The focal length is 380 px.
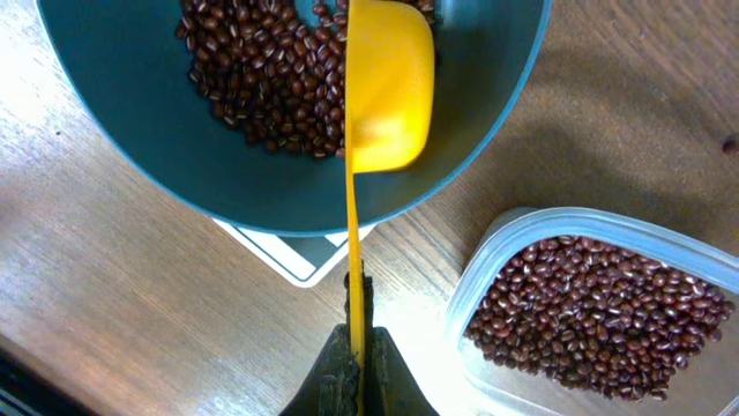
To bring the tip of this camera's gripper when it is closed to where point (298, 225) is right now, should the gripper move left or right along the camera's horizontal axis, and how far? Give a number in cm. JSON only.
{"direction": "left", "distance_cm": 2.7}

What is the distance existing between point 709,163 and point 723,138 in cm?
1.5

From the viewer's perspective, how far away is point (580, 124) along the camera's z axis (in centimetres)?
21.4

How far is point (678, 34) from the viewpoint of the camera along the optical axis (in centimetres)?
19.4

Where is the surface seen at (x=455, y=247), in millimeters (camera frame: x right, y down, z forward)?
(59, 26, 246)

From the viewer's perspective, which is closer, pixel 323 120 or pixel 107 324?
pixel 323 120

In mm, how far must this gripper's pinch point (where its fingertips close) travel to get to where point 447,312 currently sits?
101

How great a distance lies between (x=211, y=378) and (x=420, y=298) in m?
0.190

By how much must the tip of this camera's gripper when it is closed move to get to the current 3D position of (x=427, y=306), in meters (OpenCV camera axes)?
(0.043, 0.035, 0.169)

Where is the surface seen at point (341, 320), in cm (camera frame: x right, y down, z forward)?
(-1.8, 8.2, 27.4)

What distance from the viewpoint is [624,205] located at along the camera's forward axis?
22.6cm

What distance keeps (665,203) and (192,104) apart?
0.894 feet

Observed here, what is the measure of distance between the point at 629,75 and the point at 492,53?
0.365ft

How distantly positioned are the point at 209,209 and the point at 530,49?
0.438 ft

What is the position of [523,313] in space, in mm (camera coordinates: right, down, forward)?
(90, 60, 212)

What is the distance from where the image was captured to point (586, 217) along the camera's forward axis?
0.161 metres

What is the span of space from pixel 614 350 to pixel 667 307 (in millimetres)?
38

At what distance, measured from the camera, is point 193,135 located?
0.177 meters

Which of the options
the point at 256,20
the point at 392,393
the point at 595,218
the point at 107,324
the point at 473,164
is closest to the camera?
the point at 392,393

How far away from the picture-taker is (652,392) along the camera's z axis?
0.218 metres

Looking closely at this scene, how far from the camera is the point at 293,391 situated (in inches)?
11.94

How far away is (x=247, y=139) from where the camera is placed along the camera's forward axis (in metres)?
0.194

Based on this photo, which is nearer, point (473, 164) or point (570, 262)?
point (570, 262)

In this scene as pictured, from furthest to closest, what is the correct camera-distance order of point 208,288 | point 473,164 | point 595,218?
1. point 208,288
2. point 473,164
3. point 595,218

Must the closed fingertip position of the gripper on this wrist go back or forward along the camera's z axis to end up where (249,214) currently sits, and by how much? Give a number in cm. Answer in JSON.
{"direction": "forward", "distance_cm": 6.6}

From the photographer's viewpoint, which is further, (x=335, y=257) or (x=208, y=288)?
(x=208, y=288)

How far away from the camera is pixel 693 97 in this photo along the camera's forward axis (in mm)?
203
